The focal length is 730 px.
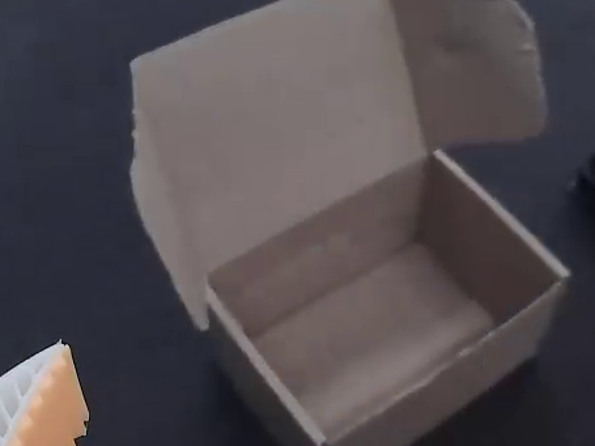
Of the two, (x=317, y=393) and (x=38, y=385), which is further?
(x=317, y=393)

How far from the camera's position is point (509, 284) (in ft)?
1.448

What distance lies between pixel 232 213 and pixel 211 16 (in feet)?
1.322

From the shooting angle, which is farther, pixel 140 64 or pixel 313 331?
pixel 313 331

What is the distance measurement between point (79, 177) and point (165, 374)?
213mm

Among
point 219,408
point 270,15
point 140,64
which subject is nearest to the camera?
point 140,64

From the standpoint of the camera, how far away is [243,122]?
38.9 centimetres

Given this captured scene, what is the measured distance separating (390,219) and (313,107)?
0.111 metres

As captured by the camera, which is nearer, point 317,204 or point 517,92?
point 517,92

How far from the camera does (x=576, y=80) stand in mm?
645

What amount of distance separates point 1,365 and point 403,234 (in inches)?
12.09

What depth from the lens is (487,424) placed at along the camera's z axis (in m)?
0.427

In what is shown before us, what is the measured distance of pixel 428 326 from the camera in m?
0.476

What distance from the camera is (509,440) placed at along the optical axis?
418mm

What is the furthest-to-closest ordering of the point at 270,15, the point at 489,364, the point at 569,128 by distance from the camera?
the point at 569,128
the point at 489,364
the point at 270,15

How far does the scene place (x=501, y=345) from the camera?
393mm

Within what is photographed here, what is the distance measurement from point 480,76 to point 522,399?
0.677 ft

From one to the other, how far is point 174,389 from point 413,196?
0.204 metres

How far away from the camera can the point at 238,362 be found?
0.406 m

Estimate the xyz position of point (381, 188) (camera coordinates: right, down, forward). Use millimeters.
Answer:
(53, -21, 454)

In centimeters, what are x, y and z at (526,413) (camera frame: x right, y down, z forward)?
(14.5, 12.2, 43.0)

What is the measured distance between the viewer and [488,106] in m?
0.408

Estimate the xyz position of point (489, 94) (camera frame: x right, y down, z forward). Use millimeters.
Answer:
(110, -75, 402)
